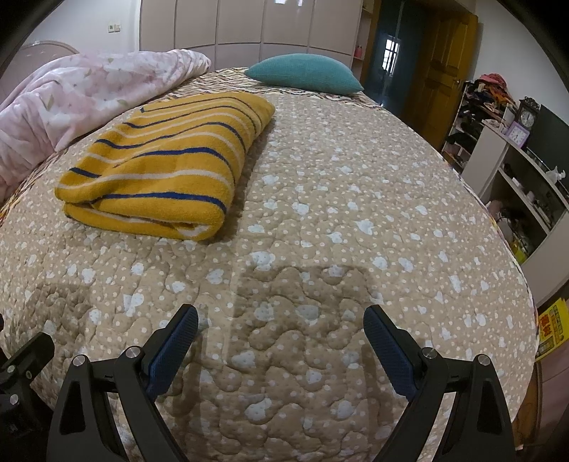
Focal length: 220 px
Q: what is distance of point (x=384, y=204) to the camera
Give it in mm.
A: 211 mm
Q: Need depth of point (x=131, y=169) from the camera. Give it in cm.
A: 14.2 cm
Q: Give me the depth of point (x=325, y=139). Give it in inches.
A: 12.1 in
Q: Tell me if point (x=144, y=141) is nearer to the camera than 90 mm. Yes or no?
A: no
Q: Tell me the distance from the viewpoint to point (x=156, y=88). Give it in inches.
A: 21.4 in
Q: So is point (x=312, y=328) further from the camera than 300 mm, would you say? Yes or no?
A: no
